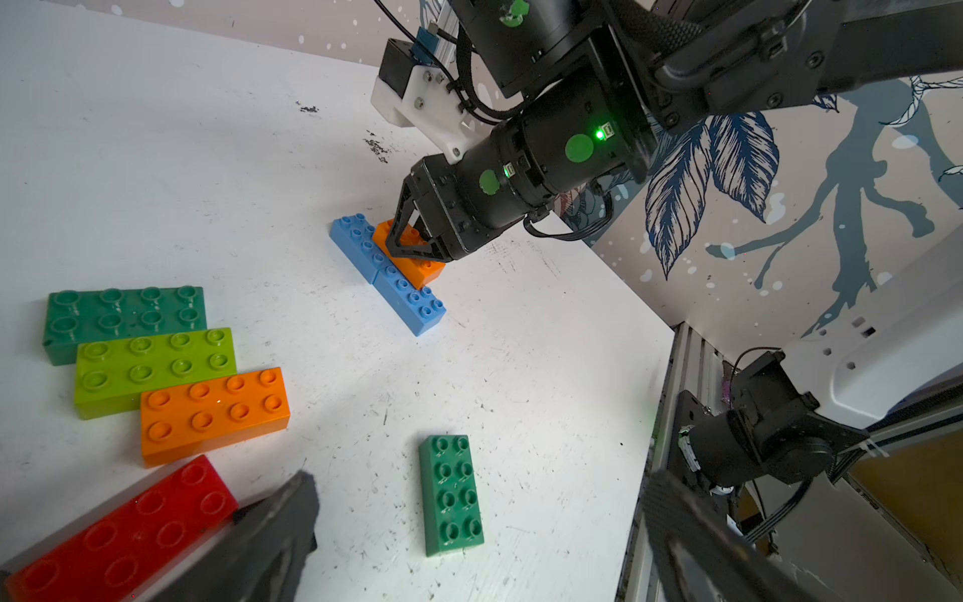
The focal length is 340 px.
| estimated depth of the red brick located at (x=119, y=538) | 13.9 cm. |
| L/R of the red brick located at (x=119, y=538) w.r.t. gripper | Left. |
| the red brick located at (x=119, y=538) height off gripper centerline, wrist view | Down: 5.9 cm. |
